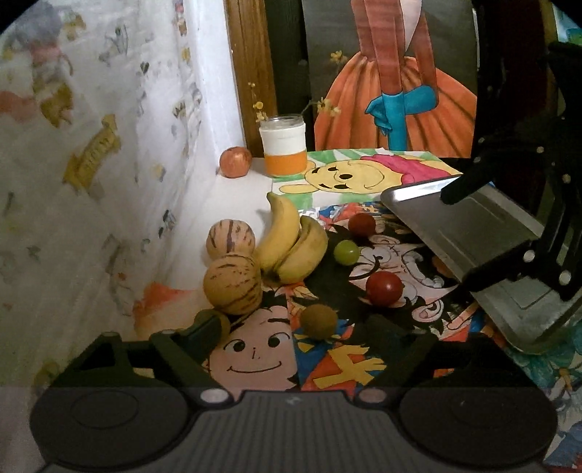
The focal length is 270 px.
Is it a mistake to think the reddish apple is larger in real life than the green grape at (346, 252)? no
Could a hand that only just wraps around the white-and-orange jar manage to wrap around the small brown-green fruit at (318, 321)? yes
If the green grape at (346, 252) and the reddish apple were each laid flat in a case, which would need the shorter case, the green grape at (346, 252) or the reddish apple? the green grape
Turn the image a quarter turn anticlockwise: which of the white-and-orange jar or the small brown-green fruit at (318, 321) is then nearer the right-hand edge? the small brown-green fruit
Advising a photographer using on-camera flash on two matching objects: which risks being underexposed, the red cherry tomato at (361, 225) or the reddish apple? the reddish apple
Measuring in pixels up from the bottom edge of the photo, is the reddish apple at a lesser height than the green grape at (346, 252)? no
